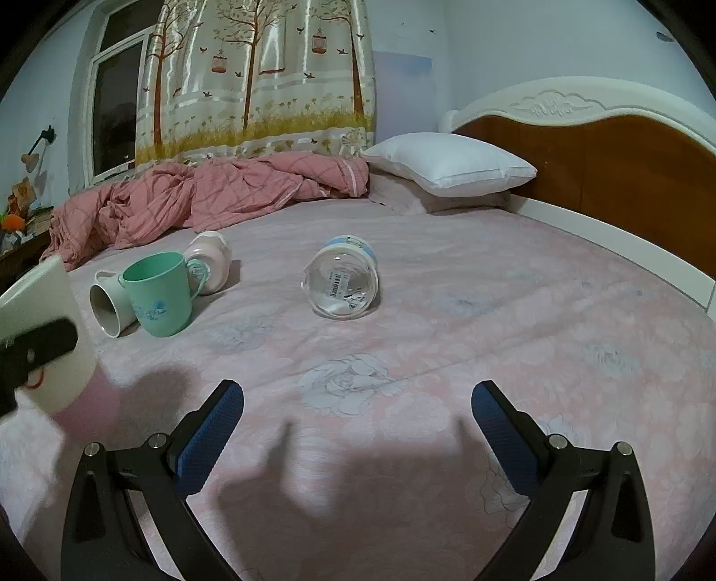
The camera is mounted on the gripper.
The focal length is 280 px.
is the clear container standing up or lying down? it's lying on its side on the bed.
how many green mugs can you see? there is one green mug.
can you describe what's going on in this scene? it's a bedroom seen from a gripper over a bed with a pale pink floral sheet. some cups and a clear container are sitting on the bed, with a pink quilt and pillows further back. there's a window with a tree-patterned curtain behind the bed, and a brown and white headboard on the right.
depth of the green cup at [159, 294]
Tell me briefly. It's about 250 millimetres away.
